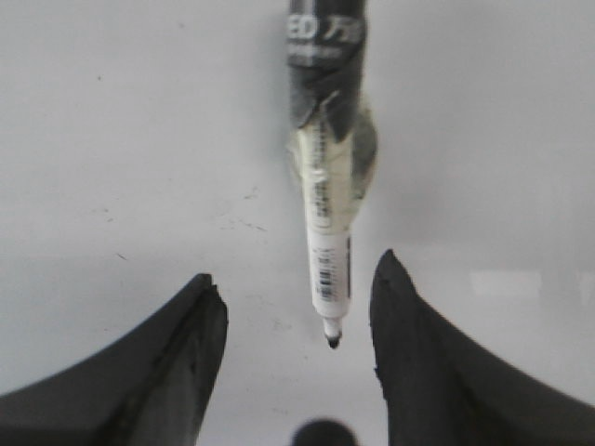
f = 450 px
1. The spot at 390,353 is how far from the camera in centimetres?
10.2
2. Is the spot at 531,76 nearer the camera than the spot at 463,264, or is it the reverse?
spot at 531,76
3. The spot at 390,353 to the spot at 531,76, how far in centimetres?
9.2
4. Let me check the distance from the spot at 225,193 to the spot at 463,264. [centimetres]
9.3
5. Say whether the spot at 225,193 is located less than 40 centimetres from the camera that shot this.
yes
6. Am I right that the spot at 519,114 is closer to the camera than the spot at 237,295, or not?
yes
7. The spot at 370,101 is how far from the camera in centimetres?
14.3
